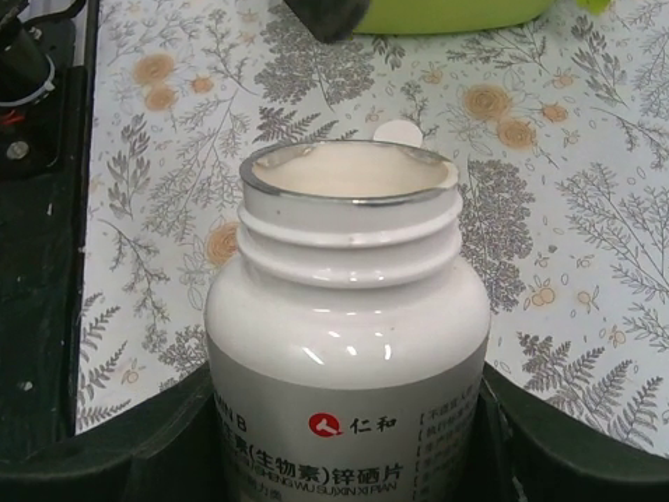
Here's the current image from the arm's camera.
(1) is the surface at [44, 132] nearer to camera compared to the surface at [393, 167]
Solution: No.
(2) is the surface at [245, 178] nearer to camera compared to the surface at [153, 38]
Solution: Yes.
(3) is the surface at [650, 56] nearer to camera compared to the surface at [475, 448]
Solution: No.
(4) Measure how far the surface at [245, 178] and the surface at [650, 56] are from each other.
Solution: Around 19.5 inches.
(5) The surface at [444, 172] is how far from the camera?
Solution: Around 3.5 inches.
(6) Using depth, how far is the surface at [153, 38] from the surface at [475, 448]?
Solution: Around 21.2 inches.
